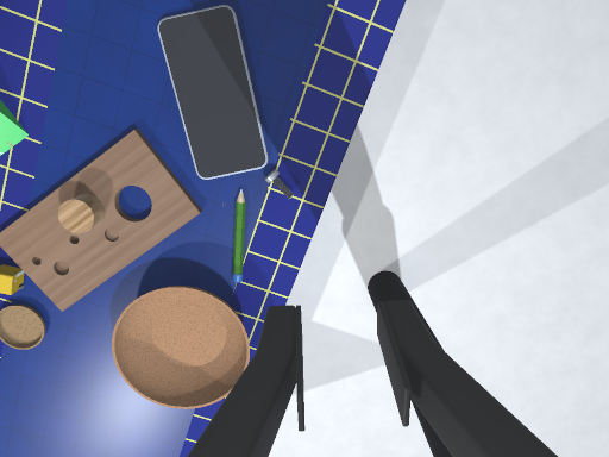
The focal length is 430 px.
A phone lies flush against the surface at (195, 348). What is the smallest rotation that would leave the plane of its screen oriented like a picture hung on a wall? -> Approximately 90°.
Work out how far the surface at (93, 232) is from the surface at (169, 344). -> Approximately 0.15m.
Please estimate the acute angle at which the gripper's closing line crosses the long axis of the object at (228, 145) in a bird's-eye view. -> Approximately 81°.
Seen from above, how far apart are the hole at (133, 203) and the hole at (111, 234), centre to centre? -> Approximately 0.04m.
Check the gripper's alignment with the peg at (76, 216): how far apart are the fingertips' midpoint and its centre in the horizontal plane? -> Approximately 0.22m.
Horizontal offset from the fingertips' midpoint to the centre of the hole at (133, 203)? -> Approximately 0.18m.
